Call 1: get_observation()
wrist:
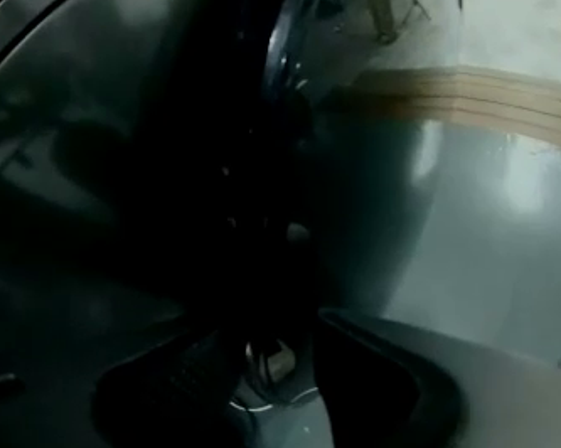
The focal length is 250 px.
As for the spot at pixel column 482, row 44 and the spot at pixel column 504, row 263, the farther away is the spot at pixel column 482, row 44.
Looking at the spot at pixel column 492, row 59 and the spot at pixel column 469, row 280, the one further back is the spot at pixel column 492, row 59.
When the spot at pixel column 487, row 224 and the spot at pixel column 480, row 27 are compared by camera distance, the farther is the spot at pixel column 480, row 27.
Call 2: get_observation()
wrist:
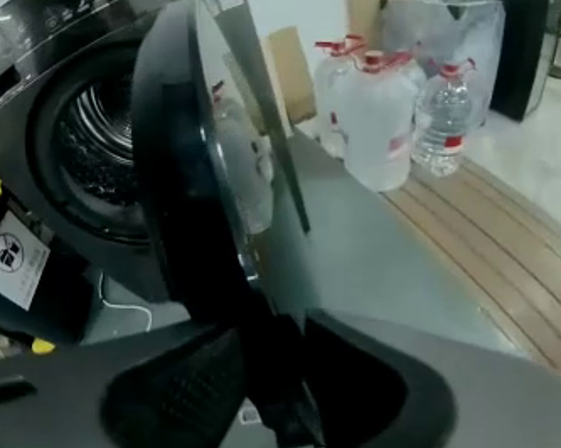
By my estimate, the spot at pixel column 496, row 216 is 847 millimetres from the camera.
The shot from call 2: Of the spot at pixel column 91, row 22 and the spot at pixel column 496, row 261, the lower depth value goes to the spot at pixel column 91, row 22.
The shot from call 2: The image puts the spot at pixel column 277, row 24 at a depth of 988 millimetres.
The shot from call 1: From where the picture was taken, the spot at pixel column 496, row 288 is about 429 millimetres away.
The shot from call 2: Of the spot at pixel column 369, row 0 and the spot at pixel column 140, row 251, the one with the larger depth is the spot at pixel column 369, row 0.
